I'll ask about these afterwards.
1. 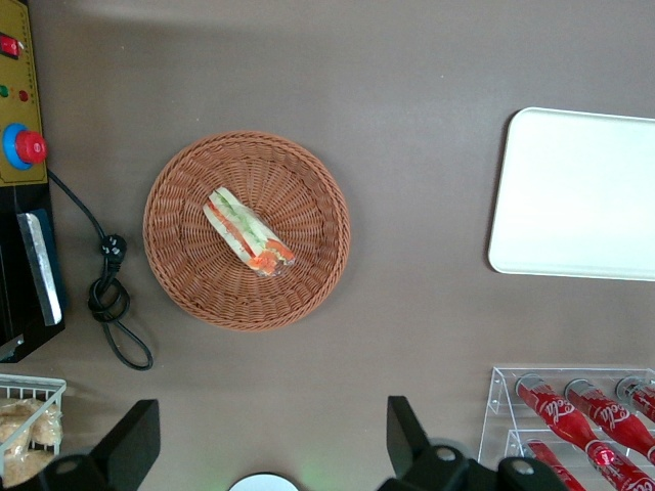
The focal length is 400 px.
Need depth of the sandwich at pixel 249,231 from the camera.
52.5 cm
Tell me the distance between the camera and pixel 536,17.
59.4 cm
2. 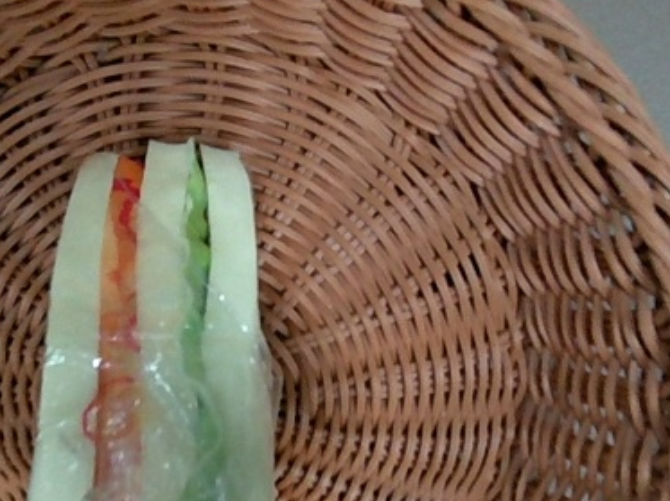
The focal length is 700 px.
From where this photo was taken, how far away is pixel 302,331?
21.6 cm
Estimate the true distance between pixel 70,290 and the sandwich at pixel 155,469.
4.9 cm
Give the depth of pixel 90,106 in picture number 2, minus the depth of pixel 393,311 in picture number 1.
-46.9 cm
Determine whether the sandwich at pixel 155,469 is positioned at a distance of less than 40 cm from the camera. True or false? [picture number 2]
true
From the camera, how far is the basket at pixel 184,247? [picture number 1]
60.9 cm
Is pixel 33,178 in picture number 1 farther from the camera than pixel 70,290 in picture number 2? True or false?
true
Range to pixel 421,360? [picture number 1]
69.0 cm
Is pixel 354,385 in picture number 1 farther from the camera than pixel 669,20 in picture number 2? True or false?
true
